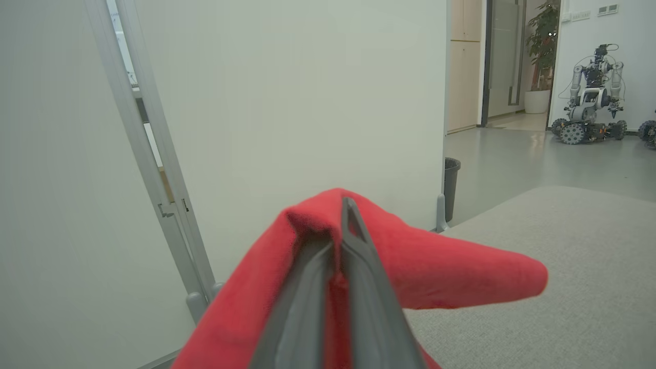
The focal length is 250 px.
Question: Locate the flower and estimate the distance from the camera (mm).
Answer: I don't see the flower anywhere in the frame.

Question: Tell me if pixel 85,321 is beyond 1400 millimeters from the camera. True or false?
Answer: false

